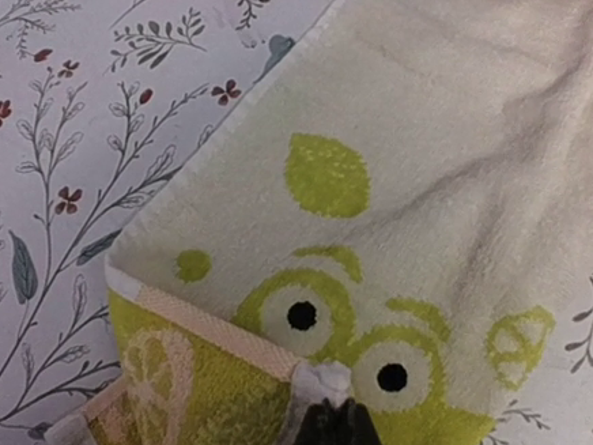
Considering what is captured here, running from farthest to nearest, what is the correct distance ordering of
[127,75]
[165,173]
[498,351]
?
[127,75], [165,173], [498,351]

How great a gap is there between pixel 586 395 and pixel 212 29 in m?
0.22

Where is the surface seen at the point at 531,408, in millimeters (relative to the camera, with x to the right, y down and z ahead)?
(78, 65, 136)

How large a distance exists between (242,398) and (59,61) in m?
0.20

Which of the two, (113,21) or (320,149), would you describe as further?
(113,21)

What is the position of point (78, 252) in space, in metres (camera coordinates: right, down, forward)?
(-0.089, 0.013, 0.176)

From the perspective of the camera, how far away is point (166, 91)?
197 mm

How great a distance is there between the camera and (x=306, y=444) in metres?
0.08

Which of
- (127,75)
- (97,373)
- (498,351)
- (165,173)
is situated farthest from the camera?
(127,75)

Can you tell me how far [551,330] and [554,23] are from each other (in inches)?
5.72

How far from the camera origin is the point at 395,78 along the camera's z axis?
0.599ft

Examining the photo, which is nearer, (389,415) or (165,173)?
(389,415)

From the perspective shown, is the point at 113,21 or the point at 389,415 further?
the point at 113,21

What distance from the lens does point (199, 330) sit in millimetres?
128

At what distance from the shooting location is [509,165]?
0.496ft

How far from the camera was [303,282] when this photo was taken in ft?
0.49

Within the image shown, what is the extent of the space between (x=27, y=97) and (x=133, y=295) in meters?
0.14

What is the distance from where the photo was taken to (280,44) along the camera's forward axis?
0.20 m

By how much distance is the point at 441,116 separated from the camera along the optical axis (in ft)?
0.57

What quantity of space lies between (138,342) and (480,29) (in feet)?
0.62

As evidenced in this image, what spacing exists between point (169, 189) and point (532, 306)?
0.14 meters

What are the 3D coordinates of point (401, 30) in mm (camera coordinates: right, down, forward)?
(46, -85, 191)

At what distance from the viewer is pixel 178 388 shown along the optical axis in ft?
0.41
